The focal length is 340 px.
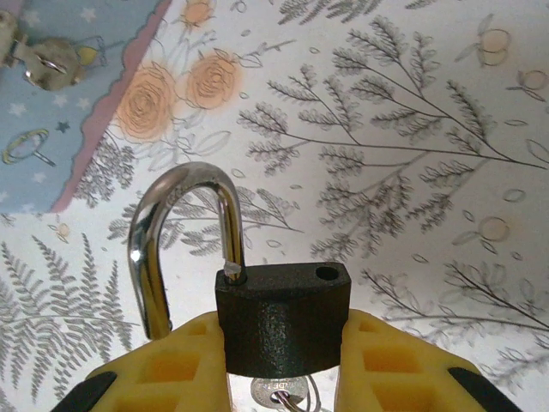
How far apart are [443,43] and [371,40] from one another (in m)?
0.028

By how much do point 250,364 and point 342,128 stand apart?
99 millimetres

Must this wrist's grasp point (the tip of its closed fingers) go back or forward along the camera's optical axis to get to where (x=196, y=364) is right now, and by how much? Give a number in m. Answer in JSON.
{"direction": "back", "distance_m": 0.023}

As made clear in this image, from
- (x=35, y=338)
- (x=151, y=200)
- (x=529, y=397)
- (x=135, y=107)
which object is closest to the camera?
(x=151, y=200)

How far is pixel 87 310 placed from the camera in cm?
19.0

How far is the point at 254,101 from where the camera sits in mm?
156

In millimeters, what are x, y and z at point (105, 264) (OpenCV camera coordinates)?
(-96, 33, 186)

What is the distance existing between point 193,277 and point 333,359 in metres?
0.108

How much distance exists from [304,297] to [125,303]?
138 millimetres

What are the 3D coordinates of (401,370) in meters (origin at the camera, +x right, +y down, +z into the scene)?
(0.027, 0.035, 0.071)

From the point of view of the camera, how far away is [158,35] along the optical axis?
0.177m

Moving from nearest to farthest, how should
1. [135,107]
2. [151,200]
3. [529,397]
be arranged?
1. [151,200]
2. [529,397]
3. [135,107]

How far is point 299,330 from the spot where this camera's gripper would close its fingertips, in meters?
0.014

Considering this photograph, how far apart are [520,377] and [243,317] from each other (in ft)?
0.352

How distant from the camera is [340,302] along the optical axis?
3.30 inches

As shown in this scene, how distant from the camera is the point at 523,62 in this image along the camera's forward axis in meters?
0.120

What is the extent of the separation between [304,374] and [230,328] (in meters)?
0.022

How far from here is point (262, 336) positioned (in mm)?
81

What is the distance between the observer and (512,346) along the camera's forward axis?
0.119 m

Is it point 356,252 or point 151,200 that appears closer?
point 151,200

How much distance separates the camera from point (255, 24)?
157 mm

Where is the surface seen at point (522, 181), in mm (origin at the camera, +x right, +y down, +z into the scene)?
(88, -9, 119)

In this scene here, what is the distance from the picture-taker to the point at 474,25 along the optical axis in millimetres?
125

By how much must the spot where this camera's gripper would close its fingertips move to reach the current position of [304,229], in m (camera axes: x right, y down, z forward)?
(0.011, -0.025, 0.053)

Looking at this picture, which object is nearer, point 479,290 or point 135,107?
point 479,290

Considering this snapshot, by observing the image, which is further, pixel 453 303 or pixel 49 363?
pixel 49 363

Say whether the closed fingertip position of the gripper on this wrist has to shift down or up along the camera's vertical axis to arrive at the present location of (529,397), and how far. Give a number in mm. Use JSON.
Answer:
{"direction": "down", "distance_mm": 32}
